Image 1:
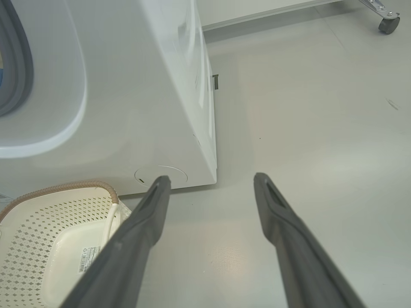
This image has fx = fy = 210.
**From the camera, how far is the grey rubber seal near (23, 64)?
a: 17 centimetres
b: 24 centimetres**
b: 24 centimetres

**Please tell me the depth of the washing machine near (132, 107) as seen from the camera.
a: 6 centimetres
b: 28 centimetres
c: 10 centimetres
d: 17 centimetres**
b: 28 centimetres

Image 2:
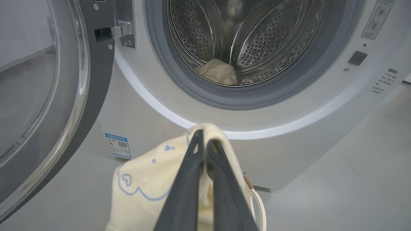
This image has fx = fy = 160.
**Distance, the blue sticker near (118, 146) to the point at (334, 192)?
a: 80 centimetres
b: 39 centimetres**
a: 80 centimetres

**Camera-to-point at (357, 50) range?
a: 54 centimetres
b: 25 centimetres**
b: 25 centimetres

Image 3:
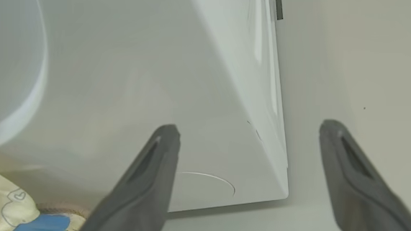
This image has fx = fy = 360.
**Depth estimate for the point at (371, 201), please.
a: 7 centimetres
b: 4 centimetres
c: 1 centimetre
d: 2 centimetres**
a: 7 centimetres

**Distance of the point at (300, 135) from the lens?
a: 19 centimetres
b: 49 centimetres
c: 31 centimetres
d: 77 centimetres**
b: 49 centimetres

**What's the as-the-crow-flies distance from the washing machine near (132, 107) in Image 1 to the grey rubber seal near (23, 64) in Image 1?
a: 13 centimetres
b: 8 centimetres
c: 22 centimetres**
a: 13 centimetres

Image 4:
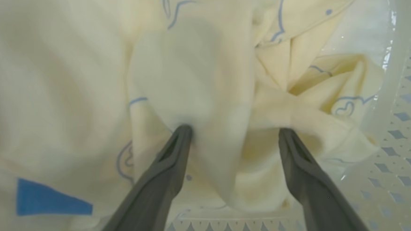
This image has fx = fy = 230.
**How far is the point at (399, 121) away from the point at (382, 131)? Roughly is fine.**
1 centimetre

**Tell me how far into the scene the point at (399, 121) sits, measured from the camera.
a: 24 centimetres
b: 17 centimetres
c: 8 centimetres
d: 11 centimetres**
d: 11 centimetres

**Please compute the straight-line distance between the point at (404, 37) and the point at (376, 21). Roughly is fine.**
2 centimetres

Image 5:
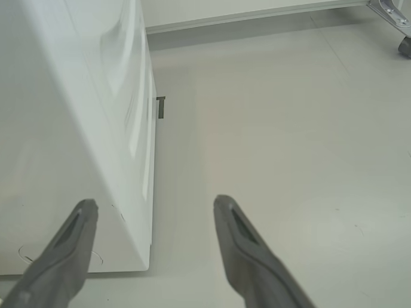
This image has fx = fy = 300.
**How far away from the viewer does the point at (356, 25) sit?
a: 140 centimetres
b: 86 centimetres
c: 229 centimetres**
b: 86 centimetres

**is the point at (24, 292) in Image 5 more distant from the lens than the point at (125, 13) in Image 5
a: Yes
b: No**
b: No

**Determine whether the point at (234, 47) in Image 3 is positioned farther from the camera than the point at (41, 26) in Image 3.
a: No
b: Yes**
b: Yes

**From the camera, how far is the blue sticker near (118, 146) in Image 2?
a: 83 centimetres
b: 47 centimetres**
b: 47 centimetres

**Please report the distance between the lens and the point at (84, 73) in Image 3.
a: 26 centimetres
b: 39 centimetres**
a: 26 centimetres

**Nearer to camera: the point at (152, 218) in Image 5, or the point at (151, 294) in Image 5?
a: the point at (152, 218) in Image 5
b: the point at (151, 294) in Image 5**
b: the point at (151, 294) in Image 5

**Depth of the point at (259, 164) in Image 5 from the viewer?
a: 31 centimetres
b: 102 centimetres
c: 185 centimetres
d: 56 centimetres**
d: 56 centimetres

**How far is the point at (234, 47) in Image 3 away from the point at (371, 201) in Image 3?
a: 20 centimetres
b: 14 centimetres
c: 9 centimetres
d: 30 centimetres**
a: 20 centimetres

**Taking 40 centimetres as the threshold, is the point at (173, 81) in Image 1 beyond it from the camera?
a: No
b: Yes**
a: No

